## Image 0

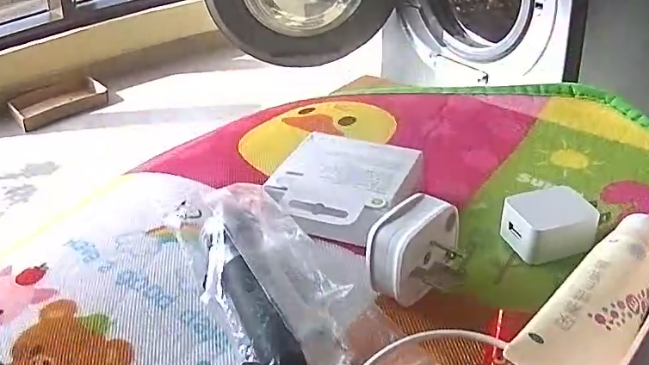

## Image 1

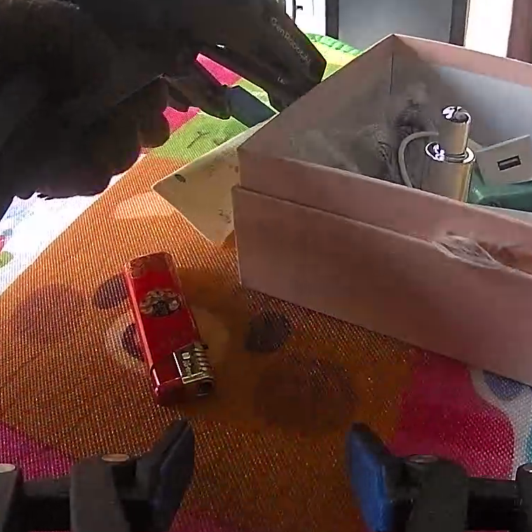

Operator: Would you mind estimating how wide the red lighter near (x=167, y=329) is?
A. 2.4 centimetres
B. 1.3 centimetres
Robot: A. 2.4 centimetres
